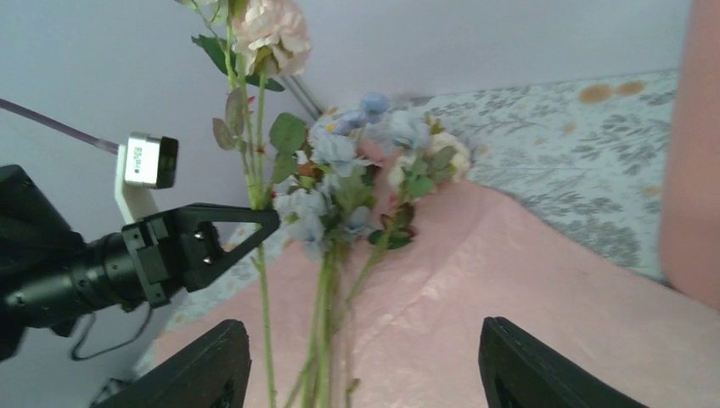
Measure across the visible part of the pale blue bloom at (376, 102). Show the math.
True size: about 5.3 cm
Edge pixels: (360, 100), (389, 105)
Size in the image = sqrt((389 - 360)^2 + (105 - 100)^2) = 29 px
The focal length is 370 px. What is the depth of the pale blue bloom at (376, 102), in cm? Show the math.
Distance = focal length * true size / size in the image = 370 * 5.3 / 29 = 67.6 cm
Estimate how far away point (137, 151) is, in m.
0.271
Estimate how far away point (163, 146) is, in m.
0.282
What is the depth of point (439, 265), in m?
0.453
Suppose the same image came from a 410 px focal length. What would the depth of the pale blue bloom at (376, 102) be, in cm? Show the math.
Distance = focal length * true size / size in the image = 410 * 5.3 / 29 = 74.9 cm
